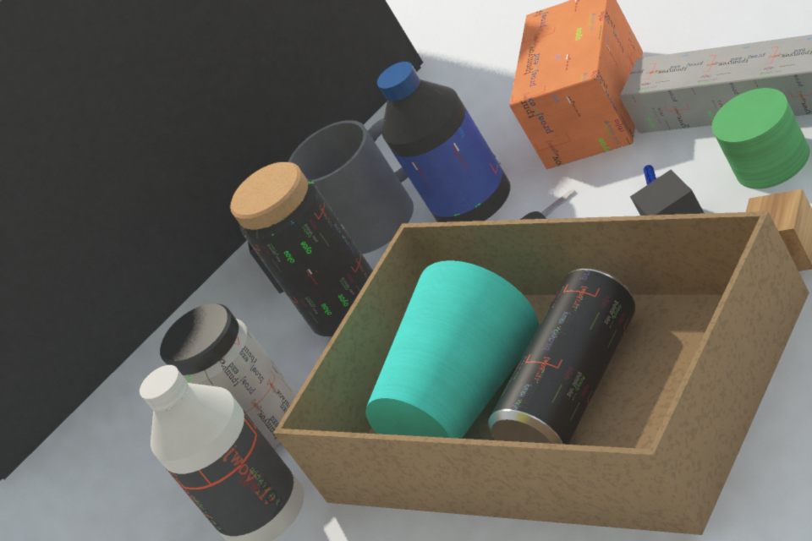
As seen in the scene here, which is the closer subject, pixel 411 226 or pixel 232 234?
pixel 411 226

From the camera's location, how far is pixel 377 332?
1.396m

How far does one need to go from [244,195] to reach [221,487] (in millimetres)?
236

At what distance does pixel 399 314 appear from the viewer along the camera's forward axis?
1.415 metres

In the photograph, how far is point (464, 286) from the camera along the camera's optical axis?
1.310 metres

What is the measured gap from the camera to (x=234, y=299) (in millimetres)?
1602

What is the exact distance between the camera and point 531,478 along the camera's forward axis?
1.208m

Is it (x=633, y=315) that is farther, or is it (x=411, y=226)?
(x=411, y=226)

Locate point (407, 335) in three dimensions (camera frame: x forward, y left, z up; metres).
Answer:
(1.305, -0.001, -0.043)

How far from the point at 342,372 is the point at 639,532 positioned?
0.883 ft

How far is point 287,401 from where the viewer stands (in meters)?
1.423

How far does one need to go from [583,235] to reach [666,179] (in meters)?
0.088

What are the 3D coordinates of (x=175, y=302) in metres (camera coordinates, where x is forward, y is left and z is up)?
(1.632, 0.193, -0.027)

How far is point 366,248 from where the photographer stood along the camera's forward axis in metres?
1.555

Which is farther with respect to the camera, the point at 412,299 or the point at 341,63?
the point at 341,63

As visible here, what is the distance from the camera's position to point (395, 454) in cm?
126.3

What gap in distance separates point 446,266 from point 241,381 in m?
0.177
